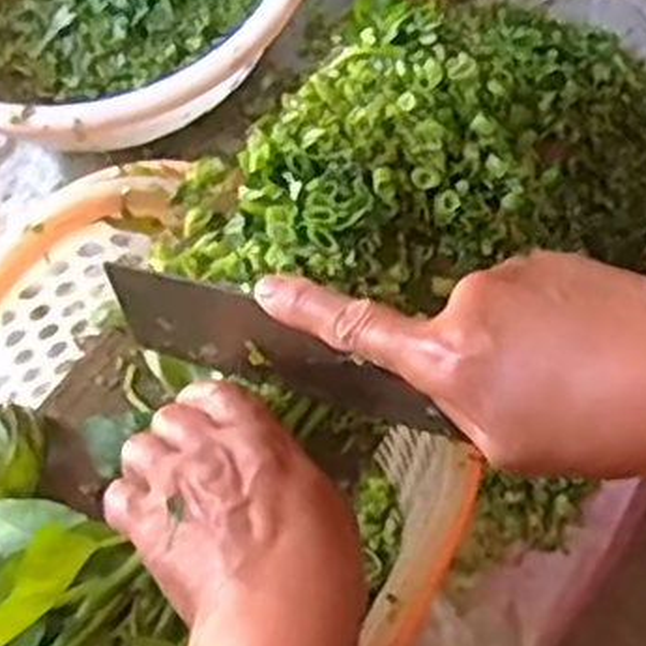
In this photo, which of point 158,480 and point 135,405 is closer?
point 158,480

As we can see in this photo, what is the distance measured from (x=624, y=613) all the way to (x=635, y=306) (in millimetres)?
414

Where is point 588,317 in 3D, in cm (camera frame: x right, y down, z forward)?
(8.5, -0.2, 33.9)

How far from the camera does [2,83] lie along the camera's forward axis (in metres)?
0.86

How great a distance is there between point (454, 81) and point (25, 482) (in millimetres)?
289

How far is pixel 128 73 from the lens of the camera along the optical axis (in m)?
0.84

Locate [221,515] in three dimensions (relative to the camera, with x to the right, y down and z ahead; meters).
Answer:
(-0.038, 0.073, 0.406)

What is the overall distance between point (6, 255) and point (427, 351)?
0.31m

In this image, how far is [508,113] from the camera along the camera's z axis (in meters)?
0.55

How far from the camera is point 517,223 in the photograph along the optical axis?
53.4 cm

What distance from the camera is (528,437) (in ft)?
1.11

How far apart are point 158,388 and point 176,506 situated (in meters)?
0.10

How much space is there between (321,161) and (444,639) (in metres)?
0.32

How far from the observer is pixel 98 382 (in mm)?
513

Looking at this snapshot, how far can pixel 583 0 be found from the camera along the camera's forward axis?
88.2 centimetres

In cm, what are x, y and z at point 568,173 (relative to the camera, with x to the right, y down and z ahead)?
(17.0, -10.4, 72.9)

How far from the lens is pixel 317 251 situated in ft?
1.64

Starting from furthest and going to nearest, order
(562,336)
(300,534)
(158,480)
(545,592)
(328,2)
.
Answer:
1. (328,2)
2. (545,592)
3. (158,480)
4. (300,534)
5. (562,336)

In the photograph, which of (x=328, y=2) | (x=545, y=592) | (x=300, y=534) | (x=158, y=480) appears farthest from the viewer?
(x=328, y=2)

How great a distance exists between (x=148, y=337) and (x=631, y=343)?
22.4 centimetres

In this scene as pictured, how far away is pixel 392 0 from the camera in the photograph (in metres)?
0.58

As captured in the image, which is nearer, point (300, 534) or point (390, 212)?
point (300, 534)

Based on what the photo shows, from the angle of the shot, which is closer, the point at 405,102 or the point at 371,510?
the point at 405,102
